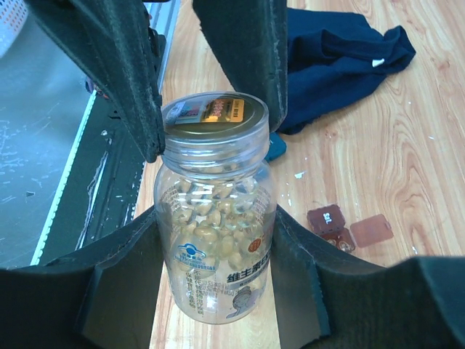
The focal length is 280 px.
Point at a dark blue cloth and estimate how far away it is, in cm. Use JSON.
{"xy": [333, 46], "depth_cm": 39.3}
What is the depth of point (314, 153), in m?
0.399
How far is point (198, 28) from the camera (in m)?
0.559
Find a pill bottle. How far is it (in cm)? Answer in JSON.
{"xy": [215, 200], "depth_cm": 9.7}
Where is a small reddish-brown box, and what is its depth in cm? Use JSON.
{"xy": [327, 219], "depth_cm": 33.0}
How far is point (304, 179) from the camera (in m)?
0.383
